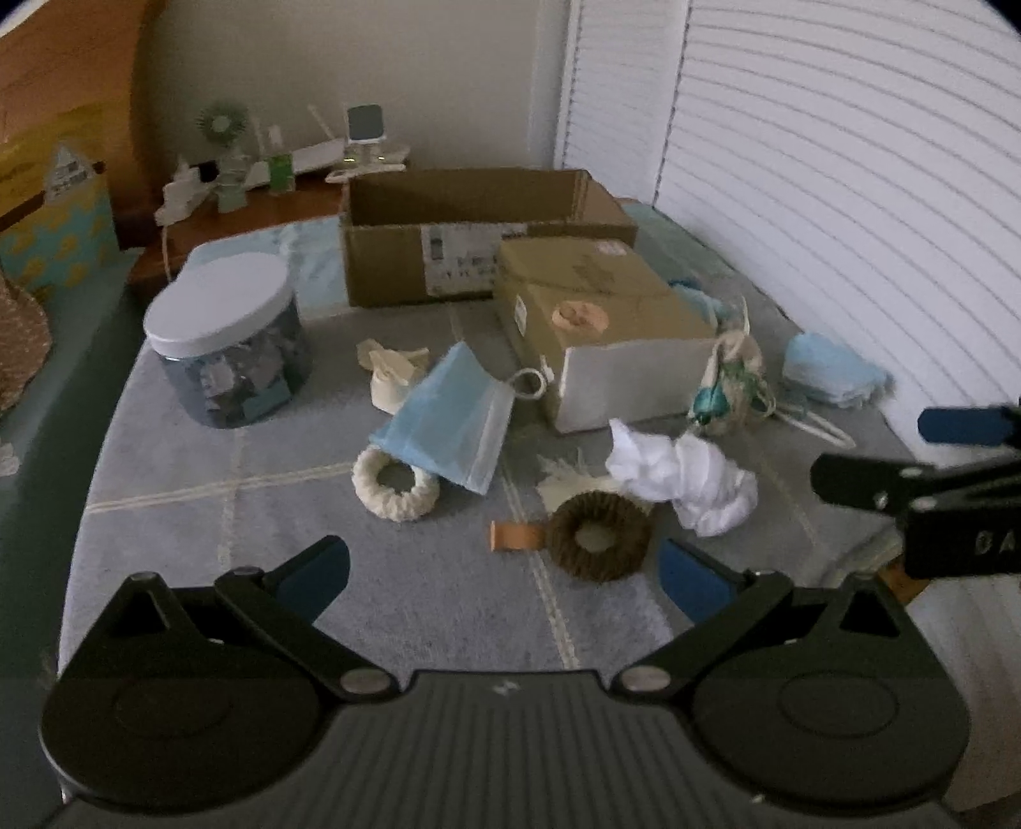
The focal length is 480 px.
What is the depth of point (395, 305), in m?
0.34
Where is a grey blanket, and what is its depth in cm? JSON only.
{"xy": [192, 485], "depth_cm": 22.5}
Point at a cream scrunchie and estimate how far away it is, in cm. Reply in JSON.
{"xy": [396, 482], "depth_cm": 23.4}
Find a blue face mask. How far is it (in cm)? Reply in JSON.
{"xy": [450, 421], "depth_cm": 22.2}
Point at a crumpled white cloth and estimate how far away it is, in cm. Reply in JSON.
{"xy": [686, 476], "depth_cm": 19.4}
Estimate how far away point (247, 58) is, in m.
0.63
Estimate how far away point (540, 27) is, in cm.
73.8
